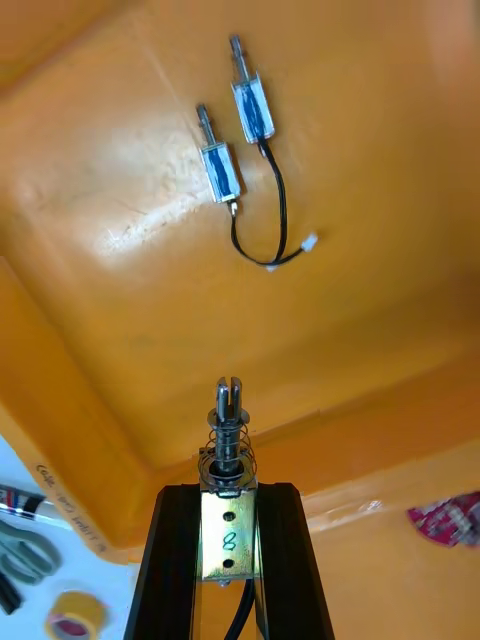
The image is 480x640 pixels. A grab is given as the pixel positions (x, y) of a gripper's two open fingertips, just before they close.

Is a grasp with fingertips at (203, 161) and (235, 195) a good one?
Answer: No

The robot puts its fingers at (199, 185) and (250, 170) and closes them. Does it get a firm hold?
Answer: Yes

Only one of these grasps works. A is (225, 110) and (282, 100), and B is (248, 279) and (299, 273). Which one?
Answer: A

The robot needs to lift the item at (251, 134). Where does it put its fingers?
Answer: [[248, 173], [295, 168]]

